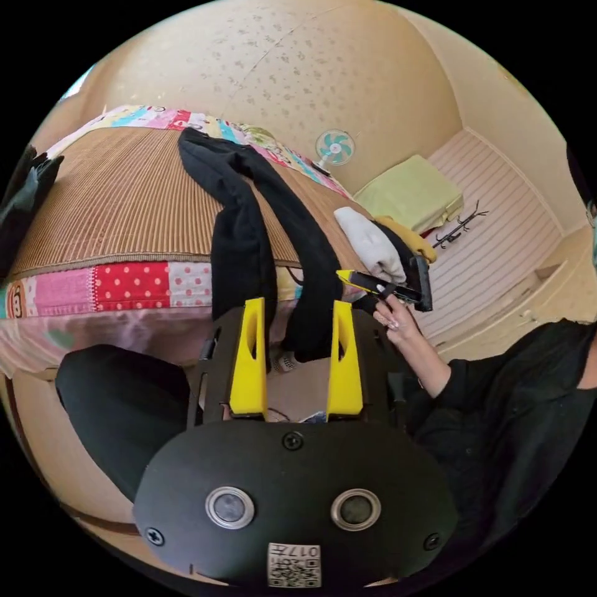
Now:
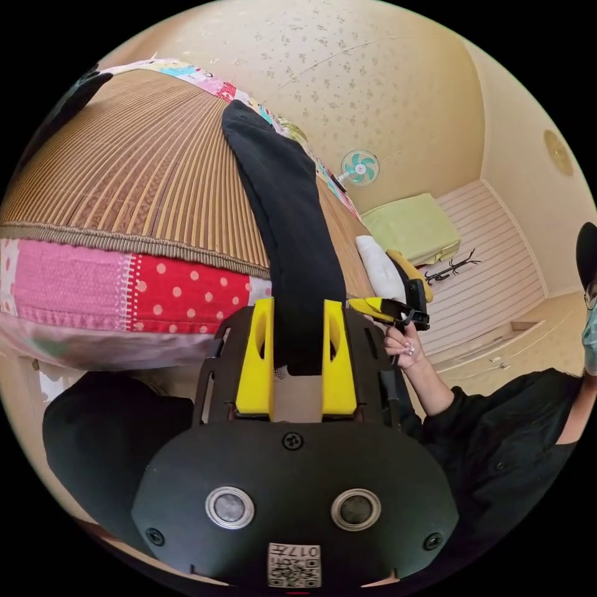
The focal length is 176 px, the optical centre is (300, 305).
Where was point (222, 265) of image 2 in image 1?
[145, 260]
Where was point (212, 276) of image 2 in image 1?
[139, 270]
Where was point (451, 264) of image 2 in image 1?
[460, 221]
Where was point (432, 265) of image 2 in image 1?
[441, 227]
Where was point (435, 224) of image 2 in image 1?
[432, 184]
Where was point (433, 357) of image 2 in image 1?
[464, 324]
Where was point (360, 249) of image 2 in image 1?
[339, 222]
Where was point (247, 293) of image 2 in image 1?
[168, 276]
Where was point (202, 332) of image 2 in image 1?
[140, 311]
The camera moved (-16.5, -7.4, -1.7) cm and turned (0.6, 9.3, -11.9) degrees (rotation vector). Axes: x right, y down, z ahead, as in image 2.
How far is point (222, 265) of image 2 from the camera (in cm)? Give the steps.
Match in image 1: (145, 260)
Lens distortion: too large to triangulate
Estimated depth ≈ 18.2 cm
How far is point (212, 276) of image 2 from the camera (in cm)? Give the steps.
Match in image 1: (139, 270)
Lens distortion: too large to triangulate
Estimated depth ≈ 17.5 cm
